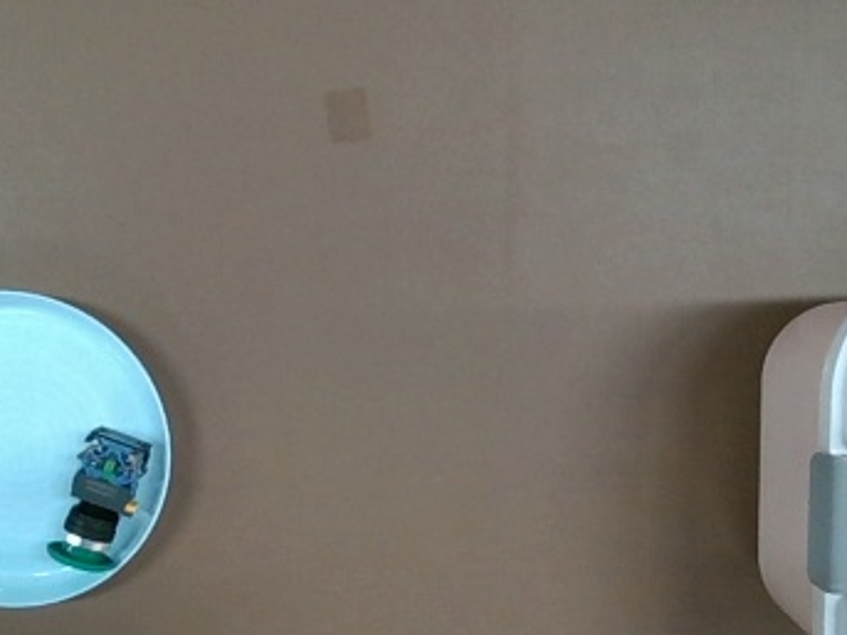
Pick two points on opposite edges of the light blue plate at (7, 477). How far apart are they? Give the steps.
Real size ≈ 18.4 cm
Edges: (7, 292), (7, 606)
Size in pixels = 606 - 292 = 314 px
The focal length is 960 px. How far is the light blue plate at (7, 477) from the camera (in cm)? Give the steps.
Distance from the camera = focal length × real size / size in pixels = 960 × 18.4 / 314 = 56.3 cm
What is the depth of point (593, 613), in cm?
59.3
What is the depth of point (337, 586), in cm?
58.5
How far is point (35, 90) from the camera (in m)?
0.539
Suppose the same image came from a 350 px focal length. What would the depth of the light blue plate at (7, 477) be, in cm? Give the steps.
Distance from the camera = focal length × real size / size in pixels = 350 × 18.4 / 314 = 20.5 cm
